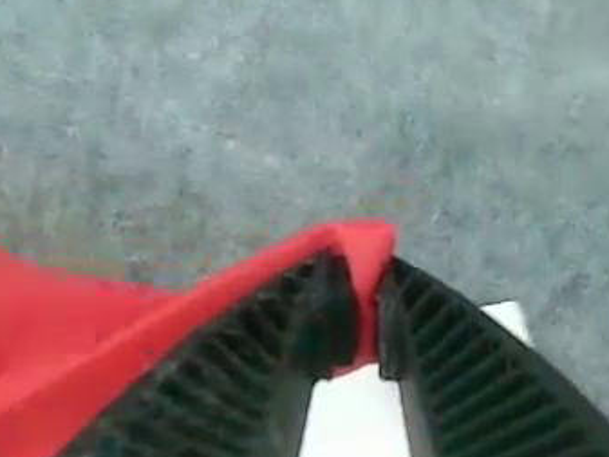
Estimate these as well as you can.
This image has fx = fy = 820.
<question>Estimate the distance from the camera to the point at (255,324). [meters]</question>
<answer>Relative to the camera, the point at (255,324) sits at a depth of 0.118 m.</answer>
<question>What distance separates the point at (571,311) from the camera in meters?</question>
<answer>The point at (571,311) lies at roughly 0.196 m from the camera.</answer>
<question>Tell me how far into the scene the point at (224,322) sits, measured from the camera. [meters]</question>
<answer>From the viewpoint of this photo, the point at (224,322) is 0.116 m away.</answer>
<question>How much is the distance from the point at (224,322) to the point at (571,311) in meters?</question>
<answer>Measured in 3D, the distance from the point at (224,322) to the point at (571,311) is 0.110 m.</answer>
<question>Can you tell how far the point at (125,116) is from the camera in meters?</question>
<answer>Measured from the camera, the point at (125,116) is 0.189 m away.</answer>
